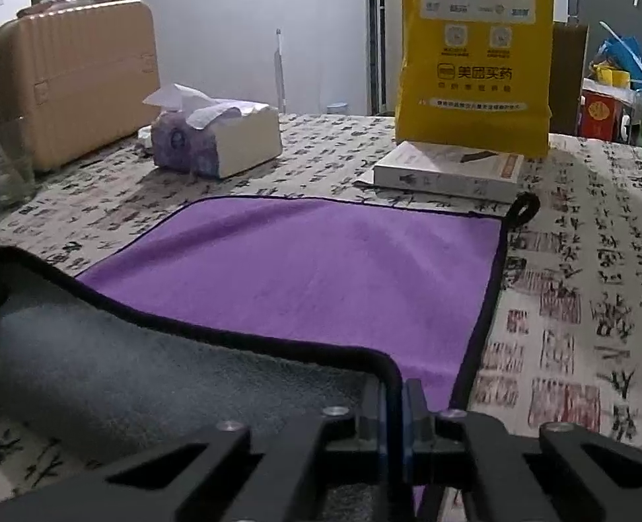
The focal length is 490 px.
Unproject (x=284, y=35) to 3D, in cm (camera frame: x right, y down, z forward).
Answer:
(-26.1, -138.6, 281.1)

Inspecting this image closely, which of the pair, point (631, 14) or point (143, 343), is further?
point (631, 14)

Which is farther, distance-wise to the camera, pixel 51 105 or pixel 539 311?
pixel 51 105

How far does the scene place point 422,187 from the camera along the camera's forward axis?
437 millimetres

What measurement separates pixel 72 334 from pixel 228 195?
0.280 m

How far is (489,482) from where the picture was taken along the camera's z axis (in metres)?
0.066

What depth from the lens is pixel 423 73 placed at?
19.56 inches

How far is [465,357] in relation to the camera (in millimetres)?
231

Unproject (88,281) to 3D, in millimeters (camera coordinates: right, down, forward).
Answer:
(-172, 14, 333)

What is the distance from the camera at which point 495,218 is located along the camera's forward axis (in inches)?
14.45

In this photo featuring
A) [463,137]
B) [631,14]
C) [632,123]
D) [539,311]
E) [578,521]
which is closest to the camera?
[578,521]

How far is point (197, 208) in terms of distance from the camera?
43.7 centimetres

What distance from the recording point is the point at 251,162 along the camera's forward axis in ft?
1.789

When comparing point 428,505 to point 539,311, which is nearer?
point 428,505

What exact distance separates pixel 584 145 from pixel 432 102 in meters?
0.237

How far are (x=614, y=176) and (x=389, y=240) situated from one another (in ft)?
1.017

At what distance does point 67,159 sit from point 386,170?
0.493 meters

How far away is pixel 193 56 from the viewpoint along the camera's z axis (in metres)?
3.135

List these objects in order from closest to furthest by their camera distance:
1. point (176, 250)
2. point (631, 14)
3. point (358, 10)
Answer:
point (176, 250), point (631, 14), point (358, 10)

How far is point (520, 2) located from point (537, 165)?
183mm

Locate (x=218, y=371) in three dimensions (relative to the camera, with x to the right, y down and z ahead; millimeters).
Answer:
(-41, 42, 185)

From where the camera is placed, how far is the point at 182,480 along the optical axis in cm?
6.9

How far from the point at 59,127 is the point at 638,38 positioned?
2957 mm
